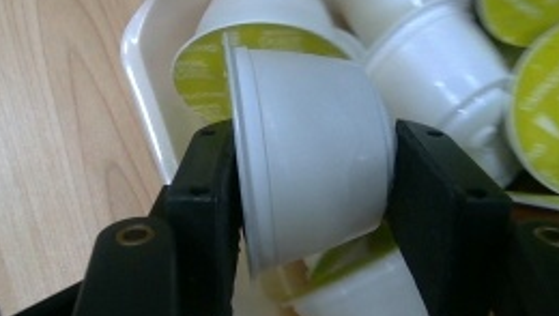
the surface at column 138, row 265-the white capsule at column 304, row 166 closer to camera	the surface at column 138, row 265
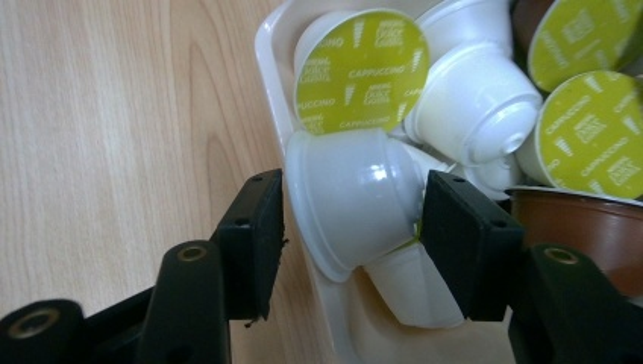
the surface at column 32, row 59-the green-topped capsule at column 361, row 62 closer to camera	the green-topped capsule at column 361, row 62
